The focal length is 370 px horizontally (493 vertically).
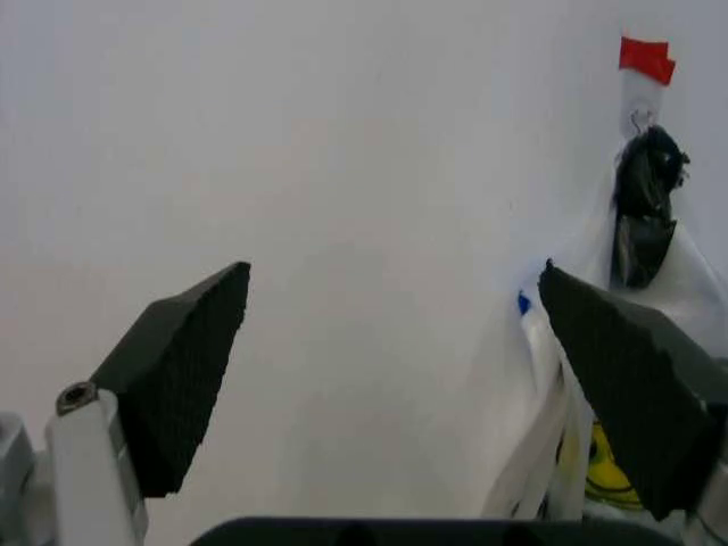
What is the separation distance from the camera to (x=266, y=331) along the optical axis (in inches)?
16.36

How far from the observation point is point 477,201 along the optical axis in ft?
1.330

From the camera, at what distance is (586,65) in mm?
396

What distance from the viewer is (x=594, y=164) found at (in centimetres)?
40.2

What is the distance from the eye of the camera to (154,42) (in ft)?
1.289

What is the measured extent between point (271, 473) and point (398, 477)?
0.147 m

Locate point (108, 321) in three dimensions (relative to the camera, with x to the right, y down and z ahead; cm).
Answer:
(-28.6, 4.0, 41.6)

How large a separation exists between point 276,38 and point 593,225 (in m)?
0.371

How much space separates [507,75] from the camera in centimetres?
39.6

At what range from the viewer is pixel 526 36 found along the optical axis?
0.394 meters

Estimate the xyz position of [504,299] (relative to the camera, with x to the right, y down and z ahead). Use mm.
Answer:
(158, 21, 411)

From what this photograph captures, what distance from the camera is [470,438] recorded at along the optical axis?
42.0 centimetres

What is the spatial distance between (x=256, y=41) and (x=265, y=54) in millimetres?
14

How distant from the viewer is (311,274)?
0.411m

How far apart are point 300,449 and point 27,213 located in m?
0.362

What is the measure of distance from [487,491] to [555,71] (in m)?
0.358

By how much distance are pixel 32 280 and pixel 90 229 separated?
81 mm

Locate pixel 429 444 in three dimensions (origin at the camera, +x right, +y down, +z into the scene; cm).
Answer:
(7.7, 14.5, 42.1)
